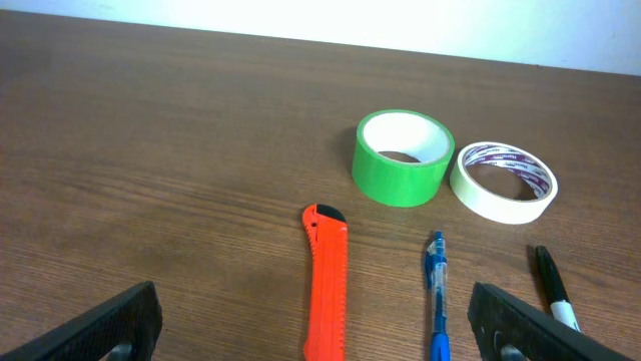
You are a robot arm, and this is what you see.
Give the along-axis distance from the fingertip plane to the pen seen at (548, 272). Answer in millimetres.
Approximately 127 millimetres
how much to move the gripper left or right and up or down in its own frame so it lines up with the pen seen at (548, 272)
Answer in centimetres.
17.8 centimetres to the right, 9.8 centimetres down
